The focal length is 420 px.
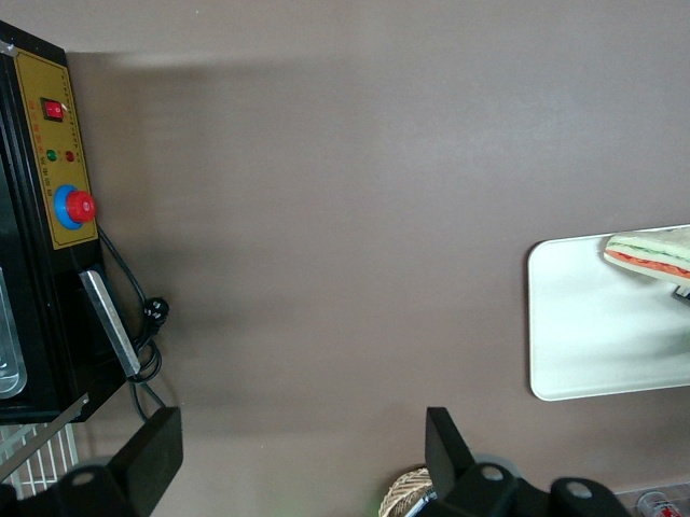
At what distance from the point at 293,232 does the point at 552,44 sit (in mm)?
426

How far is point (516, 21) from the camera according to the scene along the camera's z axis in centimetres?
54.1

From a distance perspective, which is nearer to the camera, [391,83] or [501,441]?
[391,83]

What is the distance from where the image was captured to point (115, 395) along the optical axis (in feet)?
2.076

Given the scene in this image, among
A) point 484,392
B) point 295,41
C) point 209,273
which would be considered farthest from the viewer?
point 484,392

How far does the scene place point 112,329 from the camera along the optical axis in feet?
1.697

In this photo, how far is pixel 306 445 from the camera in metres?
0.658

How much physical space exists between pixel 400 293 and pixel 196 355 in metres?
0.317

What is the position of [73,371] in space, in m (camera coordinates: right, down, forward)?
(-0.318, 0.124, 0.482)

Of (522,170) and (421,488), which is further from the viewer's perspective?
(421,488)

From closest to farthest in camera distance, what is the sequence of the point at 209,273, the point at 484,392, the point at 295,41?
1. the point at 295,41
2. the point at 209,273
3. the point at 484,392

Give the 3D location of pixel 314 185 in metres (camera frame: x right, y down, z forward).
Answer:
(-0.046, -0.108, 0.576)

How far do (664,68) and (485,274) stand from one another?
360mm

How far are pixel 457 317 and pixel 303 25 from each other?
0.454 m

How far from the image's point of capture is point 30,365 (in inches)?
17.98

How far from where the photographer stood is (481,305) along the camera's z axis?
61.9 centimetres

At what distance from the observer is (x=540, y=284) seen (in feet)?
2.002

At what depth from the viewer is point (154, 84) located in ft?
1.789

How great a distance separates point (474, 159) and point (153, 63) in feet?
1.458

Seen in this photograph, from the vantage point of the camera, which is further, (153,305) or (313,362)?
(313,362)

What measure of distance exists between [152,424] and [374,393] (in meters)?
0.551

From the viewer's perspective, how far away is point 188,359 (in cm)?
62.3

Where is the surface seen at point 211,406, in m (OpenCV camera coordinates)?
(-0.209, 0.219, 0.640)
